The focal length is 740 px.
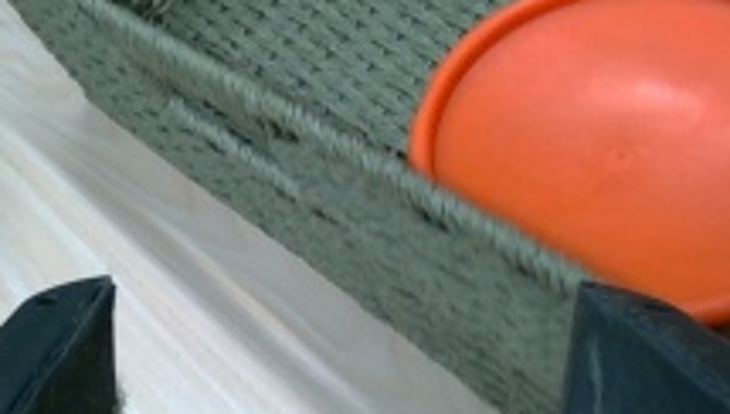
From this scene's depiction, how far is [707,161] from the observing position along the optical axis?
27.0 centimetres

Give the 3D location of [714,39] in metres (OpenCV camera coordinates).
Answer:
(0.123, -0.059, 0.287)

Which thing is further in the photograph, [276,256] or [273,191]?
[276,256]

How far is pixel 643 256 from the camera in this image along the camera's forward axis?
0.848ft

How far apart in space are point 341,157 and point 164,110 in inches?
5.04

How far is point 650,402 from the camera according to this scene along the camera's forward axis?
0.086 meters

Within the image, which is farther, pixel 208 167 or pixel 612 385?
pixel 208 167

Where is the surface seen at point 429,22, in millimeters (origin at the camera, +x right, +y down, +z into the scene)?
(29, -86, 361)

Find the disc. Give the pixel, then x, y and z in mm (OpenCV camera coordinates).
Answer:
(650, 134), at (100, -25, 282)

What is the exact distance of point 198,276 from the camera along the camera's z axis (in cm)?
32.2

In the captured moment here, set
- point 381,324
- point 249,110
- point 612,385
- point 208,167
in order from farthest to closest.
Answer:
point 208,167, point 381,324, point 249,110, point 612,385

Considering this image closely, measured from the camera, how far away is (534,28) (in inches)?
12.19

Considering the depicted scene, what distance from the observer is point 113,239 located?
351mm

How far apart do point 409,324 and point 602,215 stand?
0.078 metres

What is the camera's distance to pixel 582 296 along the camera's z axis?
0.328 feet

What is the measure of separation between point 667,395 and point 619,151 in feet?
0.692

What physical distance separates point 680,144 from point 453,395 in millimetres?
119

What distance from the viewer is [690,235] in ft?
0.847
